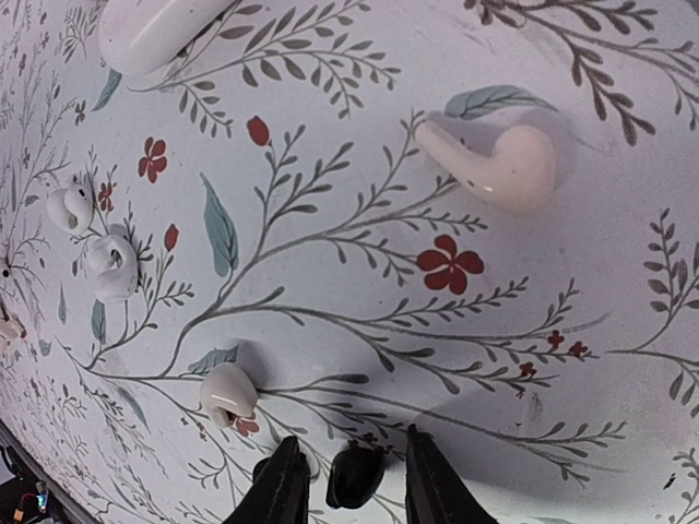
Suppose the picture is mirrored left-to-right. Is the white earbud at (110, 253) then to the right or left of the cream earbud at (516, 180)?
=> Right.
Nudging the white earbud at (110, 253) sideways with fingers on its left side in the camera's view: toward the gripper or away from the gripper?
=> Toward the gripper.
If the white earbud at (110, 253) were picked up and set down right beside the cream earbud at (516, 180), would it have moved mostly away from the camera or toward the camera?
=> Toward the camera.
